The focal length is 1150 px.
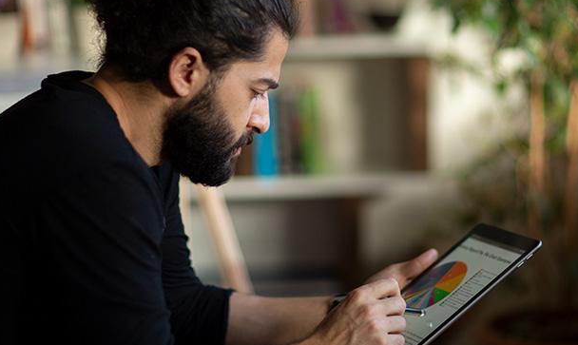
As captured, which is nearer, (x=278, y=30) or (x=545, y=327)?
(x=278, y=30)

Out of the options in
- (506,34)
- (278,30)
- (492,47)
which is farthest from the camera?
(492,47)

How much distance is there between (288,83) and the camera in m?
3.05

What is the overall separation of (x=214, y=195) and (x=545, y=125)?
793mm

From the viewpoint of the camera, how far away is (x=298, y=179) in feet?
9.67

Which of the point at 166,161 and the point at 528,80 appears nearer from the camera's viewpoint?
the point at 166,161

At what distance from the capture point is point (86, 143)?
1.24 m

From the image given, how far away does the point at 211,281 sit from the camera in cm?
311

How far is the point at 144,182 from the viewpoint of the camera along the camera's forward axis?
1267mm

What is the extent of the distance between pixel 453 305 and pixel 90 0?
577 mm

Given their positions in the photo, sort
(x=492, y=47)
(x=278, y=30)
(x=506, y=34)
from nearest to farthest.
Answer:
(x=278, y=30) → (x=506, y=34) → (x=492, y=47)

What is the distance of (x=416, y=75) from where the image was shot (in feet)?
9.60

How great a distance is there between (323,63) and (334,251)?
52 centimetres

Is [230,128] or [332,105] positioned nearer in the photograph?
[230,128]

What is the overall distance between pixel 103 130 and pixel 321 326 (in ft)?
1.19

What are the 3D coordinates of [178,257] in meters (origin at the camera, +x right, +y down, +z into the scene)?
(-0.16, 0.12, 1.64)

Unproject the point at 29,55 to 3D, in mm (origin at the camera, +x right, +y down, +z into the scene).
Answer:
(-654, -296, 2926)

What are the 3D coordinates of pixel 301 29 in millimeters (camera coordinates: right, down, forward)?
(32, -358, 2879)

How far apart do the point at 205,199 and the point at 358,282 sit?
0.61 m

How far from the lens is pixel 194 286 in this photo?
1.66 meters

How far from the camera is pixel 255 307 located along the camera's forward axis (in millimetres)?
1648

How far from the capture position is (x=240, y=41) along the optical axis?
1.31 m

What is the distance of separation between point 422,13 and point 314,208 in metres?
0.62
